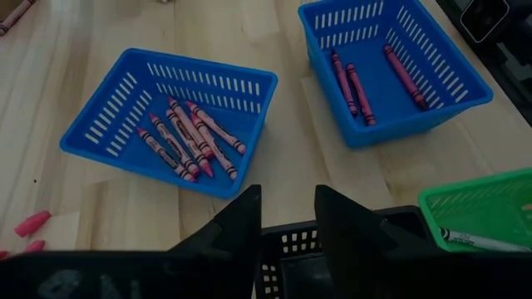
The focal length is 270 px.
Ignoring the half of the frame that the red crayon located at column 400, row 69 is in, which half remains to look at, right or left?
left
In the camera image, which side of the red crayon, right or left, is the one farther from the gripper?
right
